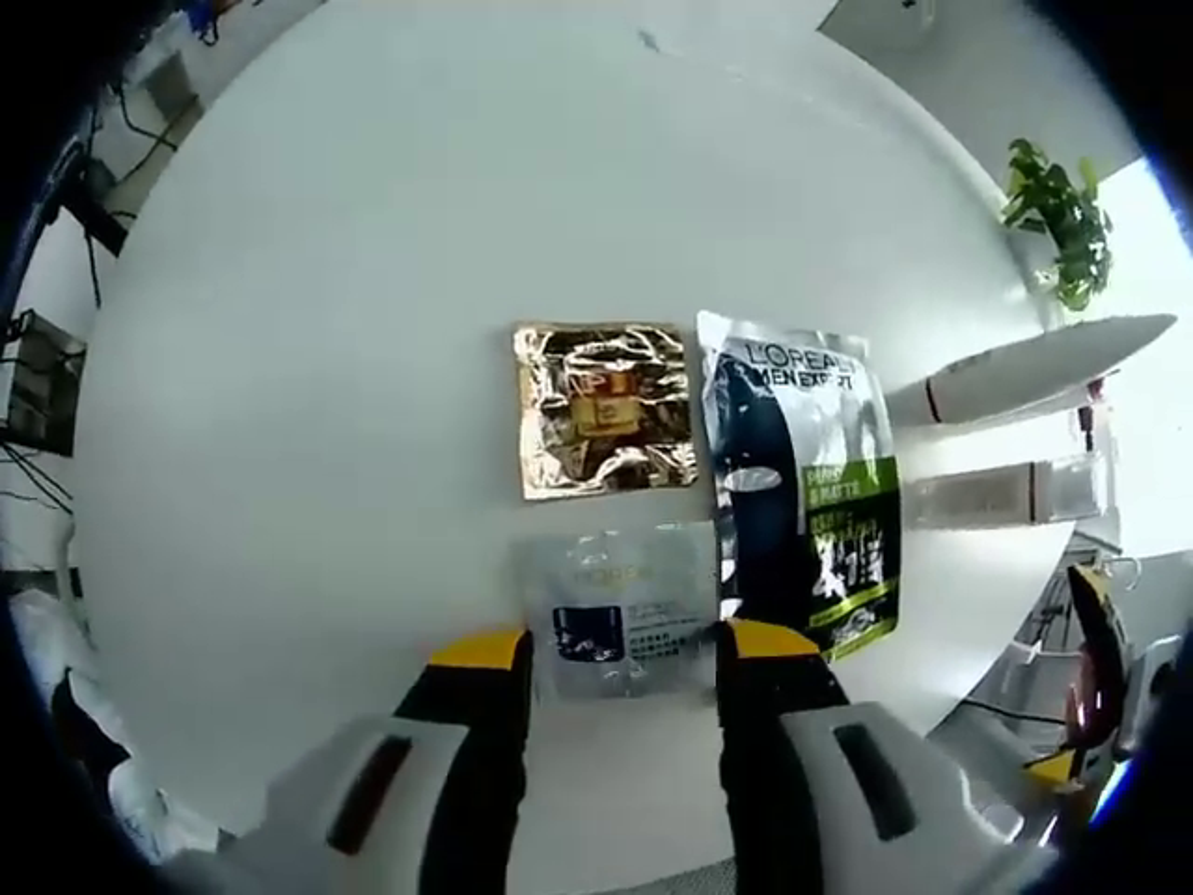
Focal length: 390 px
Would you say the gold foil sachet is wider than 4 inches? No.
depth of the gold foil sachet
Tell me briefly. I'd say 5.4 inches.
